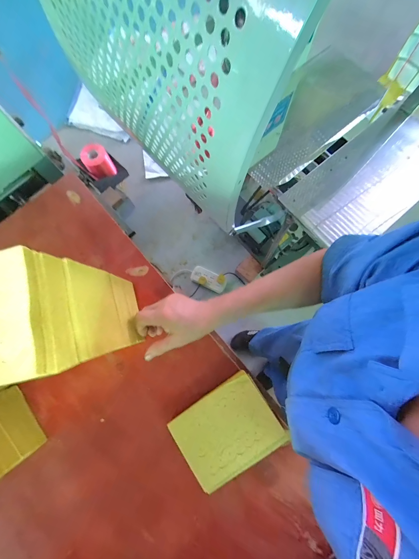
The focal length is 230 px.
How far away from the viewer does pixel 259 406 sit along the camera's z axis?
387mm

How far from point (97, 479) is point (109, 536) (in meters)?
0.082

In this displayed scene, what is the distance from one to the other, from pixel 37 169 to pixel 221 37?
0.822 metres

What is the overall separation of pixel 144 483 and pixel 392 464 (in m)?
0.394

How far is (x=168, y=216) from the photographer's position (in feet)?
4.267

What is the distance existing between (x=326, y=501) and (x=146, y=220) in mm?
1306

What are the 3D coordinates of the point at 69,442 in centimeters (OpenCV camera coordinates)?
(-25.2, 29.2, 41.0)

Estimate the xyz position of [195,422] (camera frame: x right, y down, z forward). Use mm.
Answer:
(-23, 240, 383)

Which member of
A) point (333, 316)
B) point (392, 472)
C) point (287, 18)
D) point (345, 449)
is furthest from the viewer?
point (287, 18)

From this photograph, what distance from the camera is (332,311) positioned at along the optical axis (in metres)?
0.297

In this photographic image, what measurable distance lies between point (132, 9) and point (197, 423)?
0.559m

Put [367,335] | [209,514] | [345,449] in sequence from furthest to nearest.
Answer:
[209,514]
[367,335]
[345,449]

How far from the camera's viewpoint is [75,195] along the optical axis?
0.493 meters

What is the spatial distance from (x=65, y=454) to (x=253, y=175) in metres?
1.308

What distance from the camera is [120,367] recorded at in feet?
1.401

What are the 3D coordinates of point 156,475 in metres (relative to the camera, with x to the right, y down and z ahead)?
(-0.091, 0.336, 0.392)

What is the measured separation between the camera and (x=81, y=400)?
1.386ft

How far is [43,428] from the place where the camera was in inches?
16.24

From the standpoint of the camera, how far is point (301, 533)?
14.62 inches

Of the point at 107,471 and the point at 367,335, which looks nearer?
the point at 367,335

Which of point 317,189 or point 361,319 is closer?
point 361,319

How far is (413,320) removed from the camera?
0.194 meters

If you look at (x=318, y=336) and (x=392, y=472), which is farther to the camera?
(x=318, y=336)
